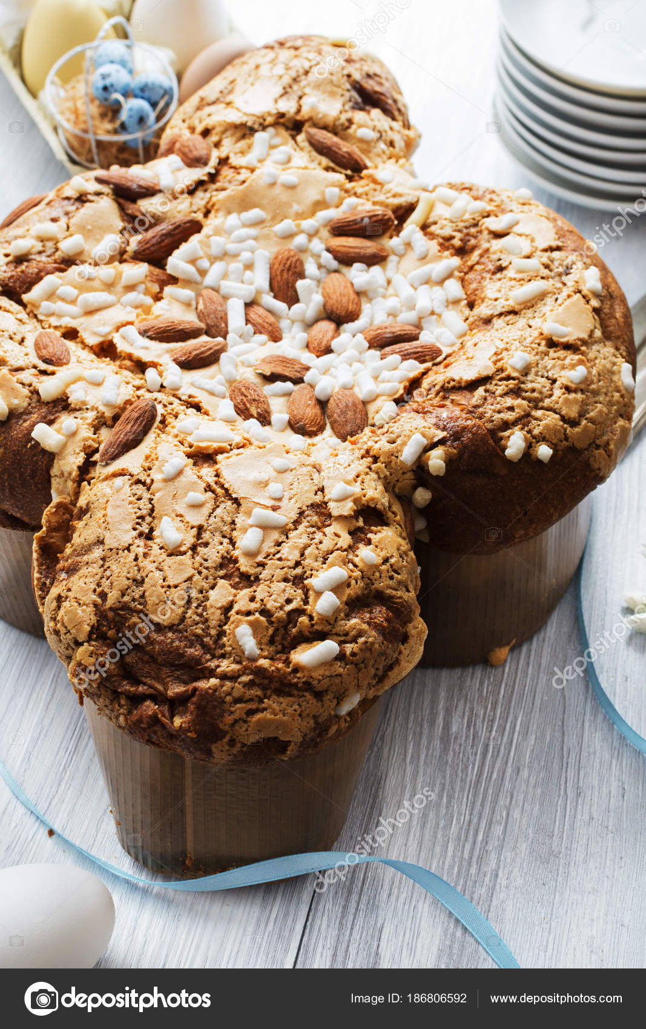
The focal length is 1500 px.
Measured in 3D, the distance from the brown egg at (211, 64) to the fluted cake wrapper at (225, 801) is 15.5 inches.
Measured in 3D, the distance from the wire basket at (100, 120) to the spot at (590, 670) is 14.4 inches.
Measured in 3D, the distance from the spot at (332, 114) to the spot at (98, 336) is 6.1 inches.
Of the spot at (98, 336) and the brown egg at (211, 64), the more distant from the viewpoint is the brown egg at (211, 64).
